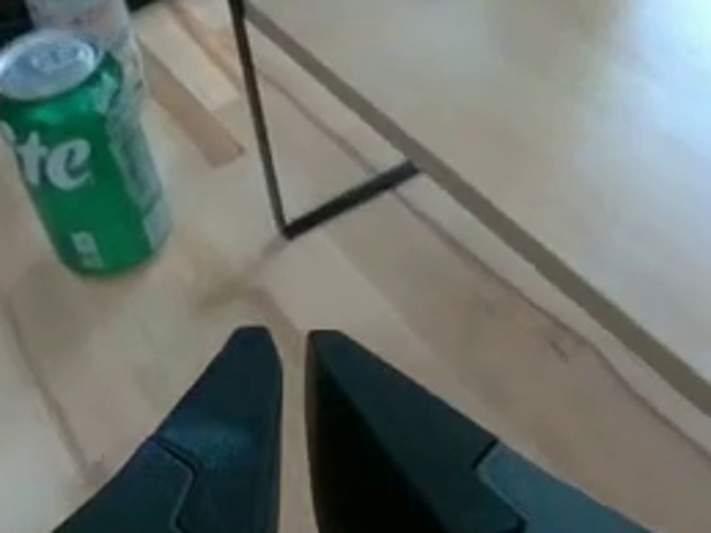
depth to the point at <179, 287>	18.0 in
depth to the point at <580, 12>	13.1 in
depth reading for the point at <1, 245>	19.3 in
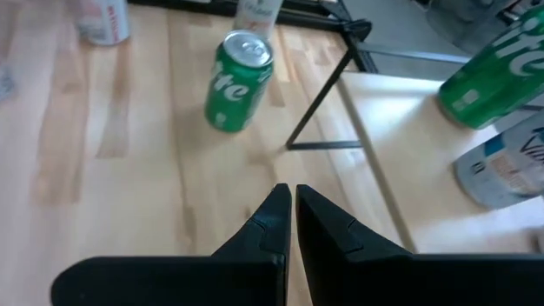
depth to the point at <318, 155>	16.2 in
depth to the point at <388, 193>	9.1 in
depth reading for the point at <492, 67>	10.0 in
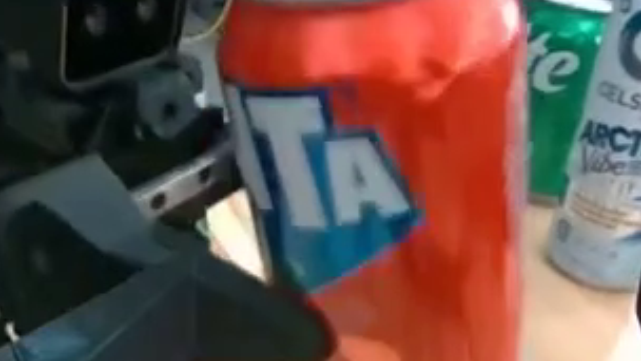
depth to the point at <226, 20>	5.5 in
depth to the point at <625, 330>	12.3 in
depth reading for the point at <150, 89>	8.5 in
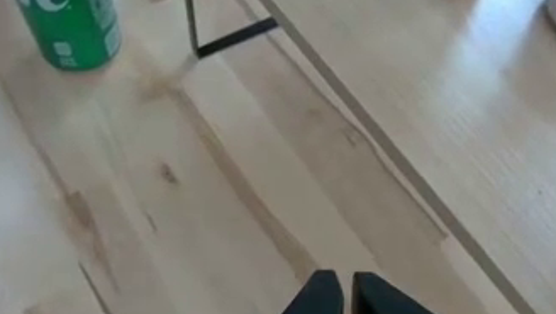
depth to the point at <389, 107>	10.8 in
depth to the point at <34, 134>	16.9 in
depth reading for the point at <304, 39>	11.7 in
